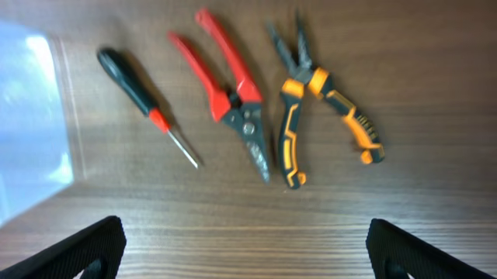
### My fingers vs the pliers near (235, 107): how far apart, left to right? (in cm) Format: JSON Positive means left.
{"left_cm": 1.1}

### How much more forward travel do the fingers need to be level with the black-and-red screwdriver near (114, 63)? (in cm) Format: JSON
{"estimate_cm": 17.0}

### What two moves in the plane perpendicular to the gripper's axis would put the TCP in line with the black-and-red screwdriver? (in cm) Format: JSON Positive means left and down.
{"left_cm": 12.4, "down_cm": -3.8}

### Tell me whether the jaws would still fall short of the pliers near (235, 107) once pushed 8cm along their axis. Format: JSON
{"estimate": true}

